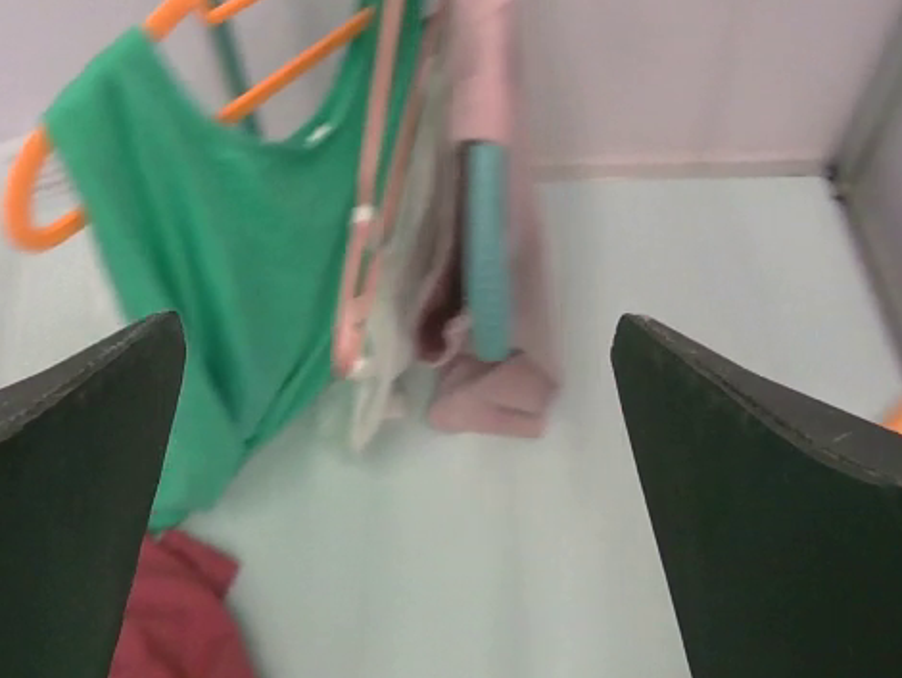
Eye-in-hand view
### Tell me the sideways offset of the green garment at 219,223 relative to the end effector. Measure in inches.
left: 4.0 in

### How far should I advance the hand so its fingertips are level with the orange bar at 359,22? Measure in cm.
32.9 cm

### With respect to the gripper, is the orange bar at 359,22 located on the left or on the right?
left

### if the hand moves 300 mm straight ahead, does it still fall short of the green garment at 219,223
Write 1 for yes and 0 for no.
0

